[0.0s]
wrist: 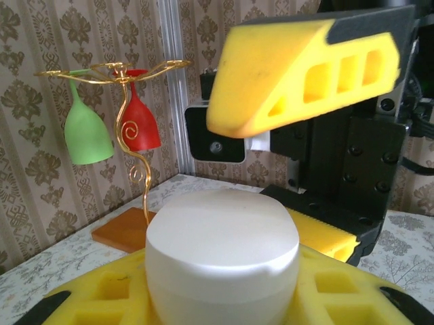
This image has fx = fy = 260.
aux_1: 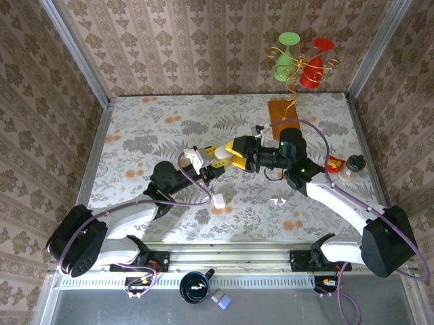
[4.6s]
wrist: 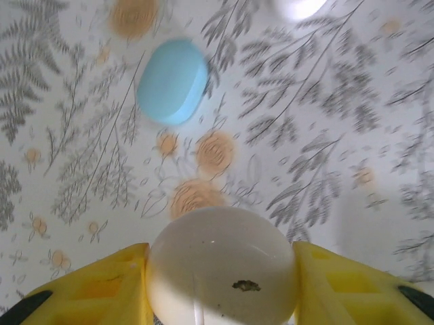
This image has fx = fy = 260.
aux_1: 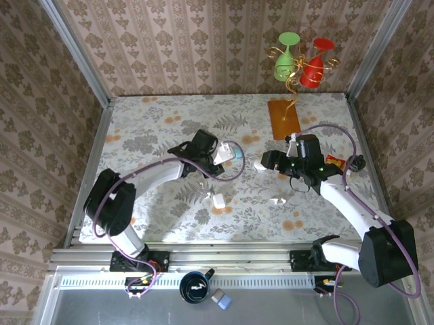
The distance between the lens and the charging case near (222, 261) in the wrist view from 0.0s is 5.3 centimetres.
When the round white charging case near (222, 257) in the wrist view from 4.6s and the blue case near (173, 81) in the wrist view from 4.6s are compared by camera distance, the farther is the blue case.
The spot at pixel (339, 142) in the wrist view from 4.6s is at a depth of 16.8 centimetres.
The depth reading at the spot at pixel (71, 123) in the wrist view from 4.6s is 22.8 centimetres.
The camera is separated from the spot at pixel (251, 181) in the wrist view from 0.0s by 82.0 centimetres.
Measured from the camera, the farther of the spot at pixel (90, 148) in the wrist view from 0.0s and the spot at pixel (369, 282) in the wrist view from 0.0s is the spot at pixel (90, 148) in the wrist view from 0.0s.
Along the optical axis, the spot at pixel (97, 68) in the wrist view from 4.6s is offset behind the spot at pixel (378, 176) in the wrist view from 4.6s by 6.7 centimetres.
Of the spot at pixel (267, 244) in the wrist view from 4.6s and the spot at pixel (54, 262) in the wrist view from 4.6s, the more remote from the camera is the spot at pixel (54, 262) in the wrist view from 4.6s.
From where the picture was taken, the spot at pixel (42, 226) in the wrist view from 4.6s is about 22.4 centimetres away.
